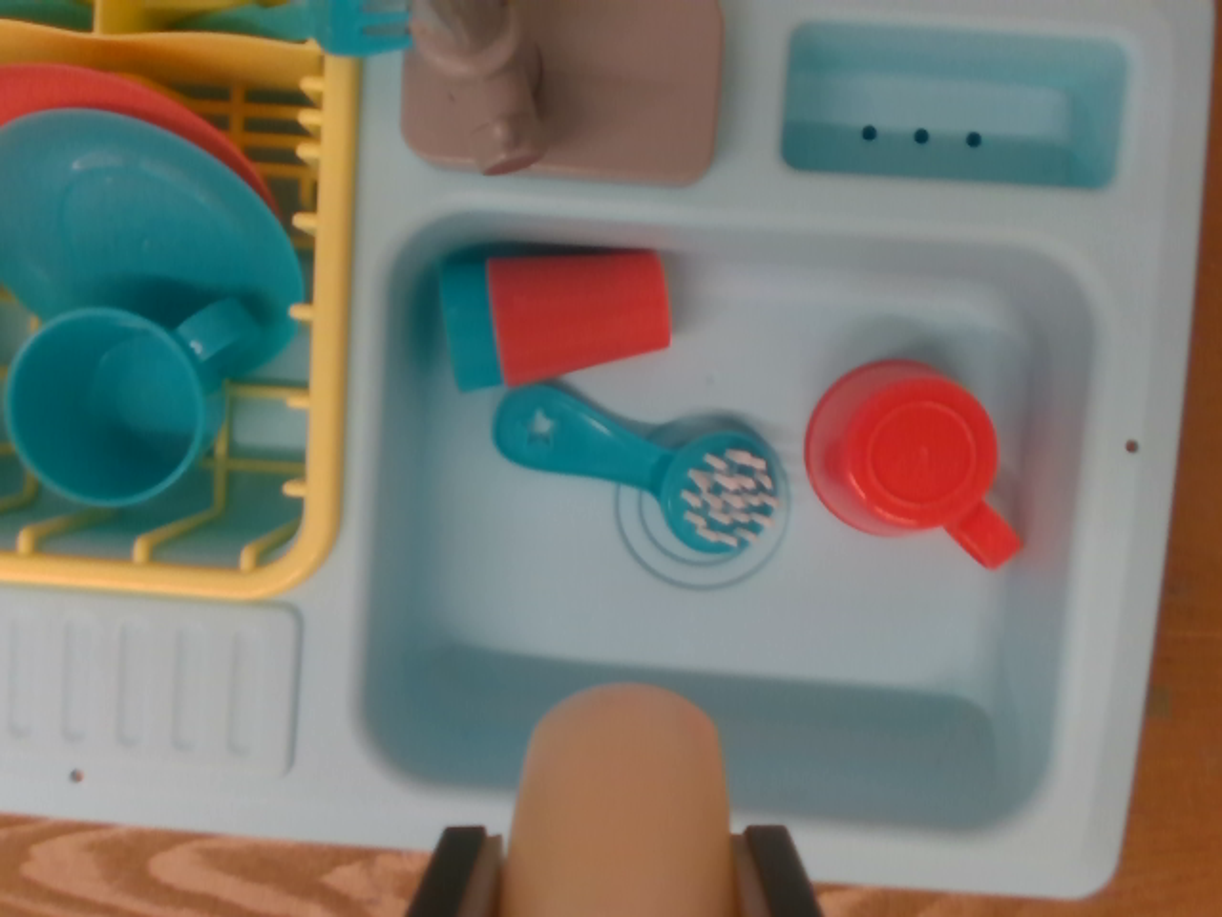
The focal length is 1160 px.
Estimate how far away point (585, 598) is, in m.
0.396
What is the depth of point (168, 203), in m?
0.343
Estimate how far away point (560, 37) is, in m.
0.307
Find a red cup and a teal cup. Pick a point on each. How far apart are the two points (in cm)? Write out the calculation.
Red cup: pixel (902, 444), depth ≈ 34.6 cm
Teal cup: pixel (111, 400), depth ≈ 38.0 cm
Difference across the image ≈ 24.9 cm
Depth difference = 38.0 - 34.6 = 3.4 cm
Straight-line distance = sqrt(difference across the image^2 + depth difference^2) = sqrt(24.9^2 + 3.4^2) = 25.1 cm
